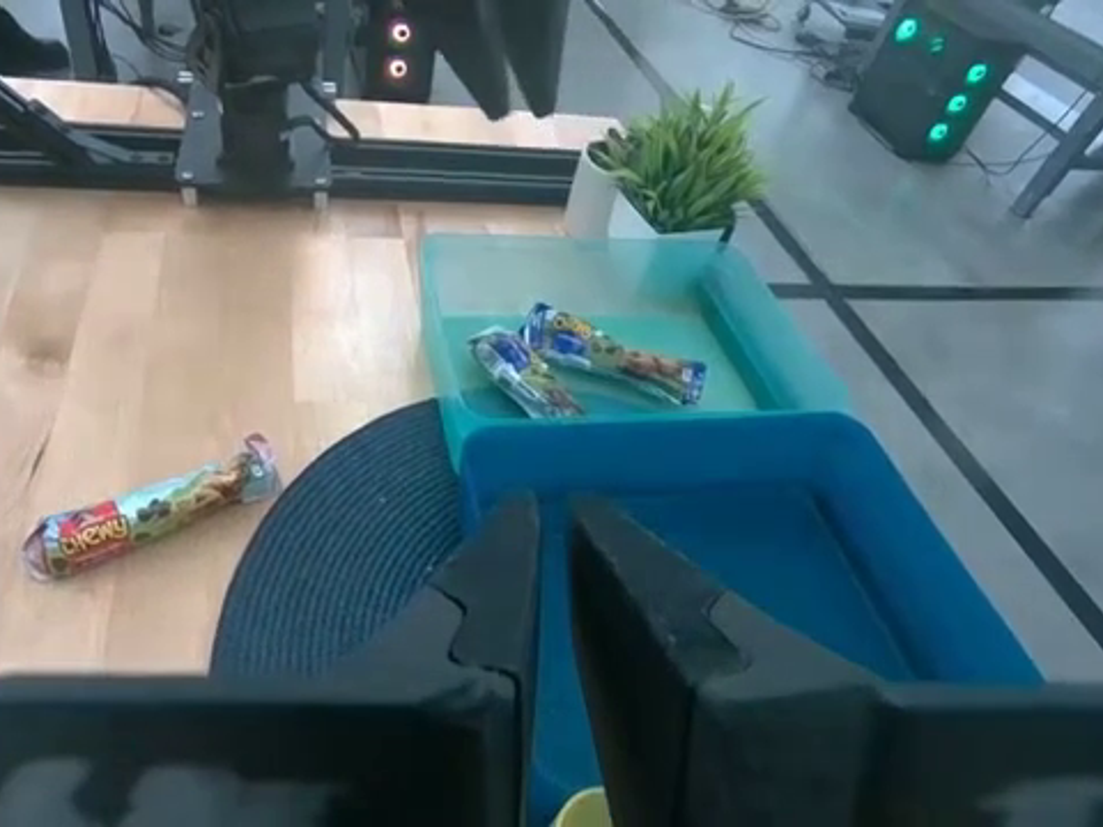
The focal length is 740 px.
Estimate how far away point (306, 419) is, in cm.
49.0
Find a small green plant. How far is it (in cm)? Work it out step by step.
Position in the image: (676, 161)
Edges: (665, 106), (721, 227)
Apparent span = sqrt((721 - 665)^2 + (227 - 106)^2) = 133 px
Physical span: about 10.4 cm
Distance from the camera = focal length * physical span / apparent span = 740 * 10.4 / 133 = 57.9 cm
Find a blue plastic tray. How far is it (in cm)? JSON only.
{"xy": [773, 495], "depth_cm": 50.2}
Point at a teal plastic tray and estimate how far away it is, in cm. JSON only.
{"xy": [676, 297], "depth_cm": 63.2}
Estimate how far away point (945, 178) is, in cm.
342.7
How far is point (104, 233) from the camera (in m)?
0.593
